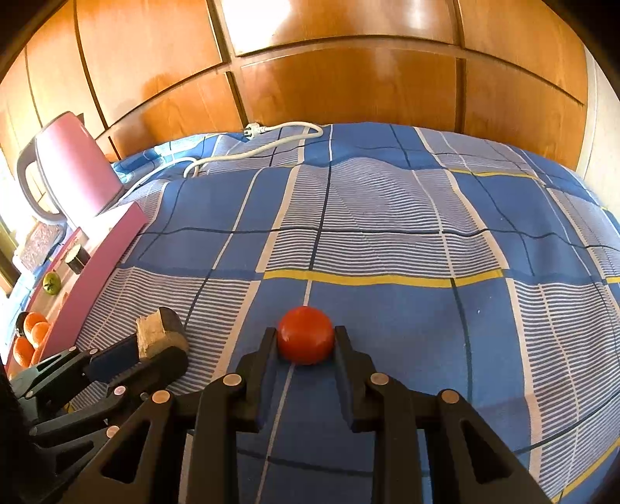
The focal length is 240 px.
### Ignore everything else; how wide is the red tomato near (x=305, y=335) in centimetres? Round it. Leave out the unit.
3

### From the camera, how far is the blue checked bedspread near (x=387, y=240) in centimetres? Round it. Leave out the unit.
16

### Estimate, in the real 3D scene, the distance from the blue checked bedspread near (x=387, y=240) to the red tomato near (x=305, y=335). Answer in centimetres. Round it. Leave out the unit.
10

